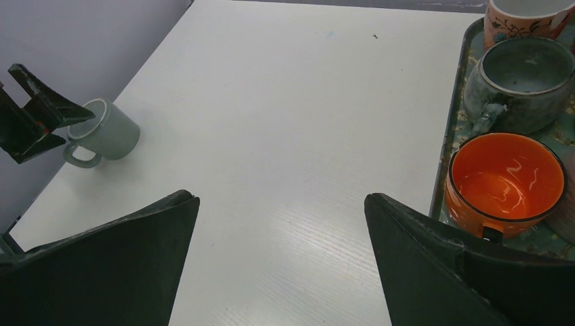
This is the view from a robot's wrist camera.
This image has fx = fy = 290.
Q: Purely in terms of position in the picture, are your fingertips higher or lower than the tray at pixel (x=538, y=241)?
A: higher
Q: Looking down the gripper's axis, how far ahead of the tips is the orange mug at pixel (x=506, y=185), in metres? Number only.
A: 0.11
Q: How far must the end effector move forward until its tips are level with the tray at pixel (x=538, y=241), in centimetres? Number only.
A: 5
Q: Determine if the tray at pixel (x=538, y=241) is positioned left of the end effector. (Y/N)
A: N
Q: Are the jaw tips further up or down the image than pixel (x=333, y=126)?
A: down
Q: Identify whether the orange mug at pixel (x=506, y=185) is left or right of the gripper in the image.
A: right
